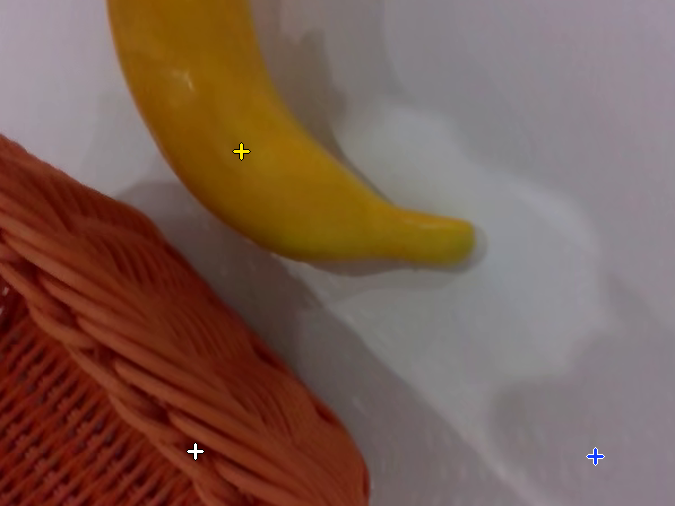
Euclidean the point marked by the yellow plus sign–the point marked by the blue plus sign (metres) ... 0.128
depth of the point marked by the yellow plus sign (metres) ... 0.182
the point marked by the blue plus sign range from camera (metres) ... 0.193
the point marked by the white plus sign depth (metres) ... 0.127
